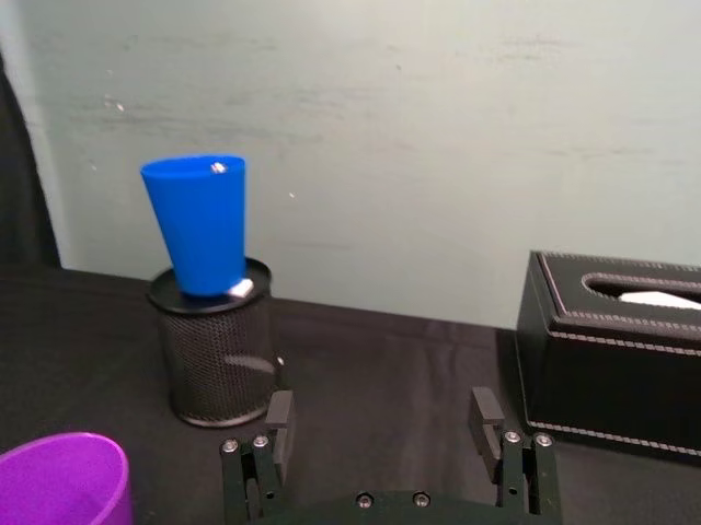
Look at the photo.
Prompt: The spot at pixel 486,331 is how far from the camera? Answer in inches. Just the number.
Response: 16.5

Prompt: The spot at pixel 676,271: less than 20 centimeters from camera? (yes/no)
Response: no

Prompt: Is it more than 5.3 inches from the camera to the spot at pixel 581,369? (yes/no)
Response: yes

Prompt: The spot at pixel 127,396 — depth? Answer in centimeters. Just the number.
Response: 33.4

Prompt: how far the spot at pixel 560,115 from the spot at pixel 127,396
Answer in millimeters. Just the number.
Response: 638

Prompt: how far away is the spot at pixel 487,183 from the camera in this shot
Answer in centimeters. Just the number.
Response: 67.4

